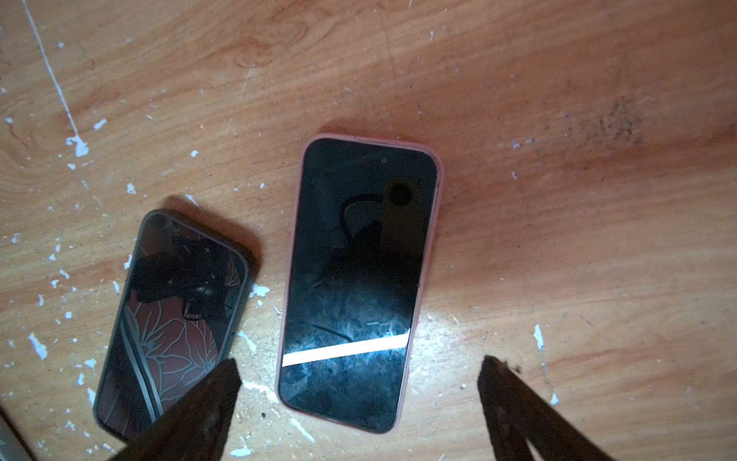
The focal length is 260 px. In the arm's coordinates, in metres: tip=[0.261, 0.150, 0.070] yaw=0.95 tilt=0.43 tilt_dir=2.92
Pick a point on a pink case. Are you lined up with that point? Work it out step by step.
Pink case: at (293, 247)
Where the gripper would land: (372, 315)
Error right in the picture ~ -0.044 m
Error up in the picture ~ 0.035 m
Picture right, in the arm's axes = (cos(yaw), sin(yaw)) = (cos(0.95), sin(0.95)) = (0.582, 0.813)
Picture up, in the arm's axes = (-sin(yaw), cos(yaw)) = (-0.813, 0.582)
Move = error right * picture right + error up * picture up = -0.044 * (0.582, 0.813) + 0.035 * (-0.813, 0.582) = (-0.054, -0.015) m
Target = tip + move = (0.261, 0.150) + (-0.054, -0.015) = (0.207, 0.135) m
Length of the move = sqrt((-0.054)**2 + (-0.015)**2) = 0.056 m
Lined up (within 0.02 m)? 0.056 >= 0.02, so no
